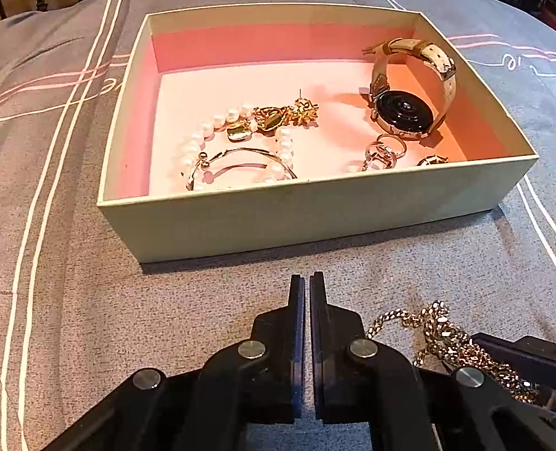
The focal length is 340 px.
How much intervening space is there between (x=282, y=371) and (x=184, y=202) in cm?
6.5

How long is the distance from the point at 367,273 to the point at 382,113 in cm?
10.8

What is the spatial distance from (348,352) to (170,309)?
0.086m

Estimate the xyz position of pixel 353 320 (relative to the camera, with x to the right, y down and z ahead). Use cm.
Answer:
(2.2, 2.8, 9.5)

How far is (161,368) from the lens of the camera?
0.124 m

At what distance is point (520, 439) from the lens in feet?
0.151

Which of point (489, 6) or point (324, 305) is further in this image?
point (489, 6)

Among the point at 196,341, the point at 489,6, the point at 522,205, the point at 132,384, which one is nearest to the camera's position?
the point at 132,384

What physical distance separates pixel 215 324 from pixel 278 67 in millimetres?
180

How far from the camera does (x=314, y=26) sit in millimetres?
206

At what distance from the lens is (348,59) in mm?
234

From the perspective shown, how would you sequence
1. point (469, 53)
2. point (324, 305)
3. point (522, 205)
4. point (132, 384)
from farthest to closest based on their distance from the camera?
point (469, 53)
point (522, 205)
point (324, 305)
point (132, 384)

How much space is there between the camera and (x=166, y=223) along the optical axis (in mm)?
122

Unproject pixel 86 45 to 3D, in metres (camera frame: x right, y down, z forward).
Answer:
(-0.193, -0.169, 0.260)

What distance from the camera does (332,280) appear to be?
147 mm

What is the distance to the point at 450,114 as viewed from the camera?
19.8 centimetres

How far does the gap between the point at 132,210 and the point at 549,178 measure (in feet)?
0.841

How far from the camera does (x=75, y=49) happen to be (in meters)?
0.257

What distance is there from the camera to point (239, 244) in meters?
0.145

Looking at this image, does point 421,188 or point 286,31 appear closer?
point 421,188

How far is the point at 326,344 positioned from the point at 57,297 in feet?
0.449

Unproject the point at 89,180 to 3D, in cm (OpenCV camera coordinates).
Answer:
(-11.0, -2.4, 17.5)

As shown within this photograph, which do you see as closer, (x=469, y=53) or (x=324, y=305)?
(x=324, y=305)
